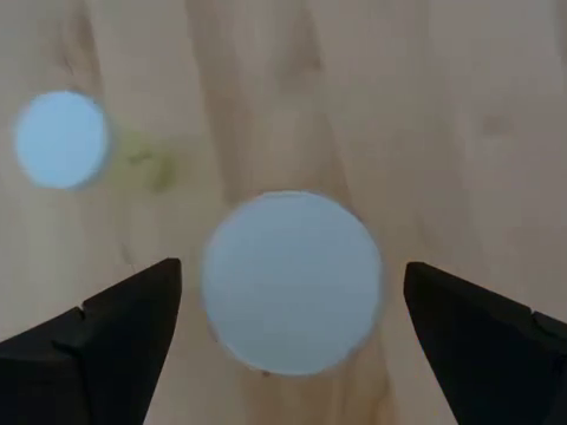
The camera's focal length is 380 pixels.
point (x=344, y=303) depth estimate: 3.9 in
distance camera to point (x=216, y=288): 3.9 in
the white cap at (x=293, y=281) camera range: 3.9 in
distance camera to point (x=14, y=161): 6.4 in
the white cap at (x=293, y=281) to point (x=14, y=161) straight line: 5.7 in
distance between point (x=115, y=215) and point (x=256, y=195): 2.5 in
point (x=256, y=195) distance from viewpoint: 6.4 in
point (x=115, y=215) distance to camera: 6.4 in
